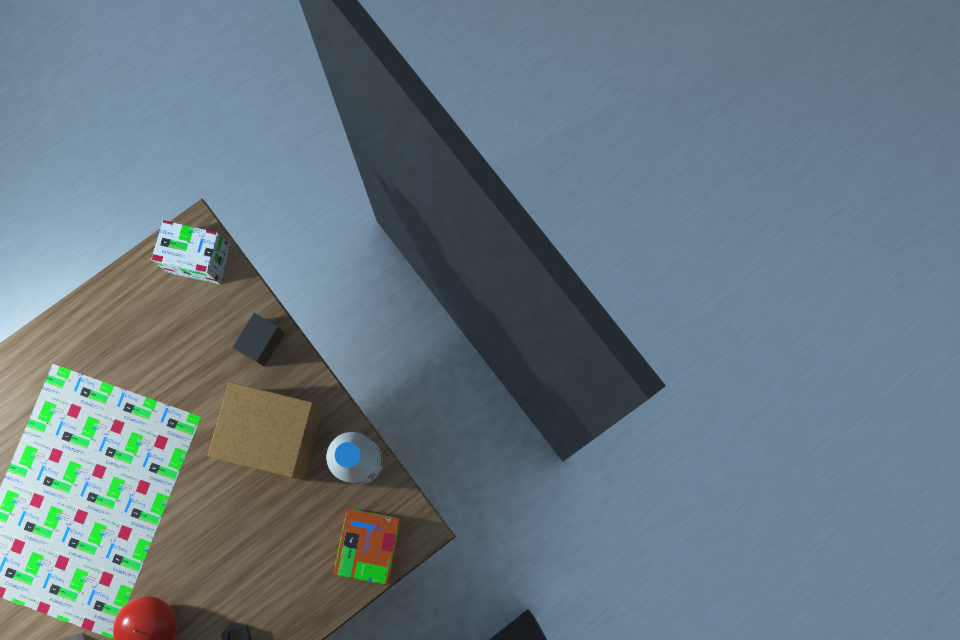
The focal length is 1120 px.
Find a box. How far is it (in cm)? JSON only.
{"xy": [191, 252], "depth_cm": 142.3}
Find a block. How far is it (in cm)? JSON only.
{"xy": [259, 339], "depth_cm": 142.7}
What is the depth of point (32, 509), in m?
1.442
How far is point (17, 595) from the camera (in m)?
1.423
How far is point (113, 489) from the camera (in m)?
1.446
